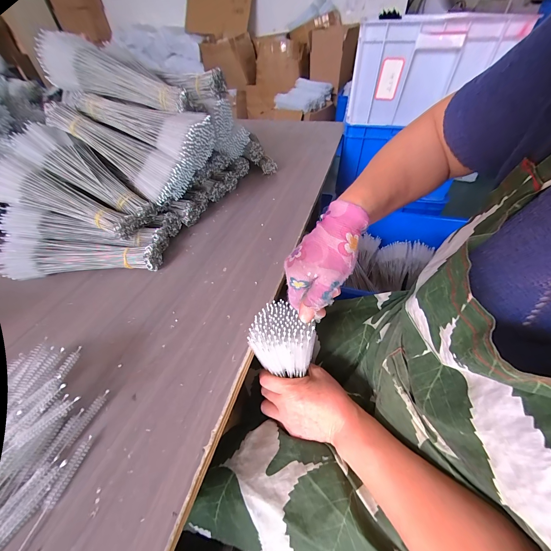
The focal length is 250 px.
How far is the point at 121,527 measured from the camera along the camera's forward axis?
206 mm

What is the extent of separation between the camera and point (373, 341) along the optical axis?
36.8cm

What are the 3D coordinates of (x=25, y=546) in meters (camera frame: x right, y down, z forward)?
(-0.201, 0.218, 0.199)

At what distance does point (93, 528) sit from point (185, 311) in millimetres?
223

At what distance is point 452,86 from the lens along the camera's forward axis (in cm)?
67.0

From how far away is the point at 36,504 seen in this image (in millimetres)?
214

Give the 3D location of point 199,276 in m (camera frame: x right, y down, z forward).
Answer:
(-0.127, 0.002, 0.413)

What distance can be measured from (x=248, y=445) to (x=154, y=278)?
0.947ft

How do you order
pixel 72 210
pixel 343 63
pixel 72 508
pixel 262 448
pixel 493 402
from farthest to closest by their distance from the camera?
pixel 343 63
pixel 72 210
pixel 262 448
pixel 72 508
pixel 493 402

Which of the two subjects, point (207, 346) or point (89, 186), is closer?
point (207, 346)

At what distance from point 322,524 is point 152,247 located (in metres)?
0.425

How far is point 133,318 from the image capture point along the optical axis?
35.9 cm

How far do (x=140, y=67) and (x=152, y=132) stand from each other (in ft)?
0.627

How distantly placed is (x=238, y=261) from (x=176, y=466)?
29.1 cm

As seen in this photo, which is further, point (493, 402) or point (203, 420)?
point (203, 420)

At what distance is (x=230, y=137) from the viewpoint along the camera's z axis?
1.940 feet

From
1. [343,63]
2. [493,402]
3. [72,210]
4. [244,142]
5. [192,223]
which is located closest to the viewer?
[493,402]

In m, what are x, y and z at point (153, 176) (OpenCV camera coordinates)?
(-0.210, -0.170, 0.426)

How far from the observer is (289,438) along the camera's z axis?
0.308 m

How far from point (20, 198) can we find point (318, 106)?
2298mm

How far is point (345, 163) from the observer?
81.5cm

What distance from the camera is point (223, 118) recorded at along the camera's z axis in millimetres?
540

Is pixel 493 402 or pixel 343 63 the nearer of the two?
pixel 493 402
